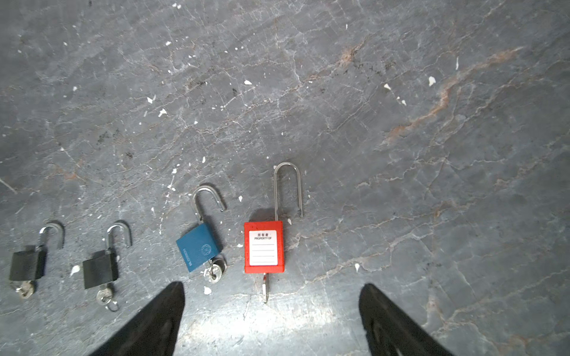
**Question:** Does moving the blue padlock at [199, 248] to the image centre require increasing its x-coordinate?
**Answer:** Yes

**Question:** A stop to keep the blue padlock at [199, 248] from being dragged toward the gripper should go on which side of the blue padlock at [199, 248], right or left, in the camera's view?
**Answer:** Right

